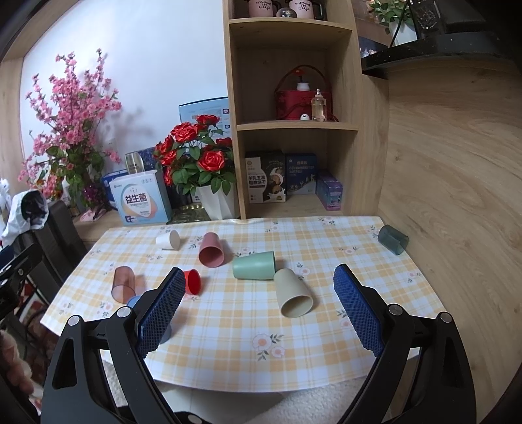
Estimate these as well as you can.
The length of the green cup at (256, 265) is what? I'd put the green cup at (256, 265) at 10.7 cm.
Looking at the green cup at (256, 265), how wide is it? My estimate is 6.5 cm.
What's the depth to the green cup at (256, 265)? Roughly 48.6 cm.
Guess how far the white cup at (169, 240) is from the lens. Maybe 60.8 cm.
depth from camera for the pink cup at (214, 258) 59.0 cm from the camera.
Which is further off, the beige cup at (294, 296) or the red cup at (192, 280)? Farther: the red cup
